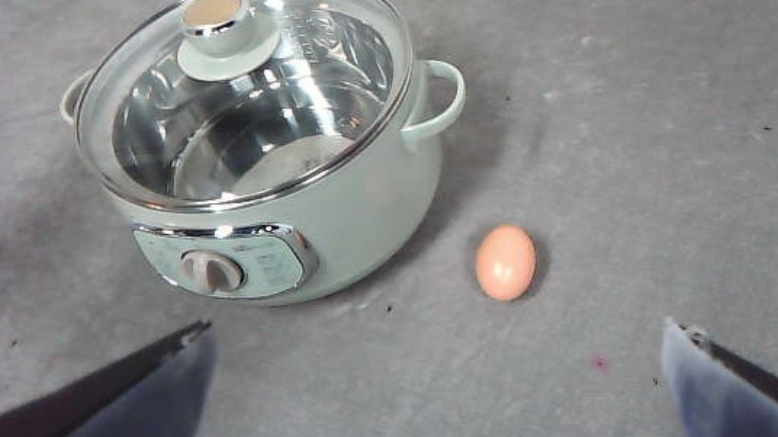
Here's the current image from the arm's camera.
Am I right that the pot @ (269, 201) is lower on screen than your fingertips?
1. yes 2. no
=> 2.
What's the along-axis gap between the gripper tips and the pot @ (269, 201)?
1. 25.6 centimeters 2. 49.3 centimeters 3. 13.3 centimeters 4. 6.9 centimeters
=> 1.
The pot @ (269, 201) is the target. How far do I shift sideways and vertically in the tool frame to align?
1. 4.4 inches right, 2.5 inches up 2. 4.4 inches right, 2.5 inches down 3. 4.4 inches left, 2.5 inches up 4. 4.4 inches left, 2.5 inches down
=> 4.
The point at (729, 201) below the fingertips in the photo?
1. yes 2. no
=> 2.
